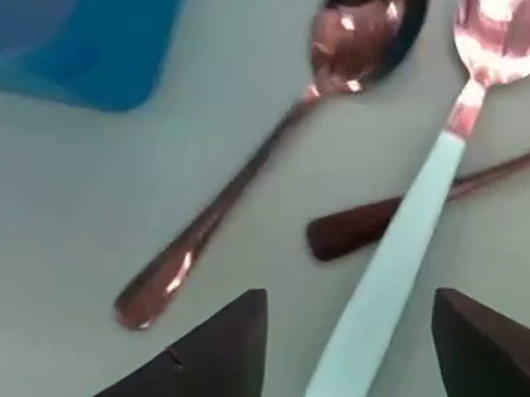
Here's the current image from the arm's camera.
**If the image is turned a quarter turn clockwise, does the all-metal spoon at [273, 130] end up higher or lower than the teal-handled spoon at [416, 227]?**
higher

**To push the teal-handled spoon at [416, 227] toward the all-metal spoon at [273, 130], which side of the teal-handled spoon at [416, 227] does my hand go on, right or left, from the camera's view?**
right

